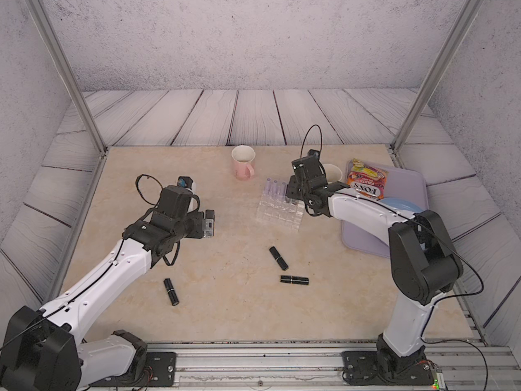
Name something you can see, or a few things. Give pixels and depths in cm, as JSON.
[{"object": "pink ceramic mug", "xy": [244, 156], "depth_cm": 108.6}, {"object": "aluminium base rail", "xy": [297, 367], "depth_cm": 75.8}]
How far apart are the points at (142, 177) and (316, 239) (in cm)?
59.3
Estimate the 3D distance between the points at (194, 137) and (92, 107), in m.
0.382
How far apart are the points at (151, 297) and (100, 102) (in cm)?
68.6
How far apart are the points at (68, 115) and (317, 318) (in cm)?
98.8
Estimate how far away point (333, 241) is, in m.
0.970
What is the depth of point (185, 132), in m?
1.221
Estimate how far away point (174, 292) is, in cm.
86.4
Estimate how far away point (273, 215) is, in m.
1.006
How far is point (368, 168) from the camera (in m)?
1.114
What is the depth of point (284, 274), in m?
0.900
